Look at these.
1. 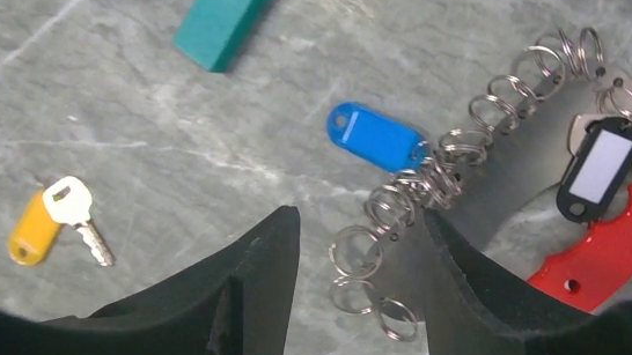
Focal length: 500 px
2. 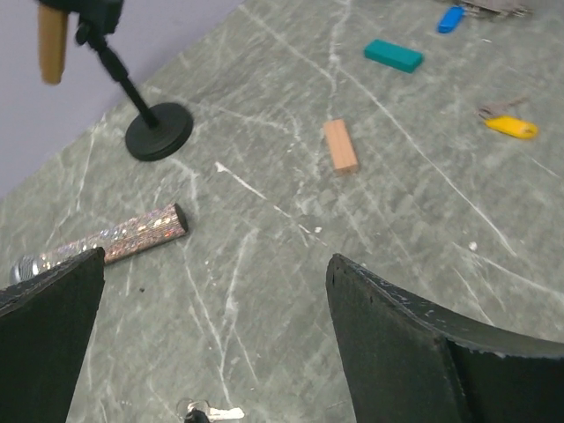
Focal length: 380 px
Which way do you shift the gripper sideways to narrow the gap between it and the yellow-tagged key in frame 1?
left
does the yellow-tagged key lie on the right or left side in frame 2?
right
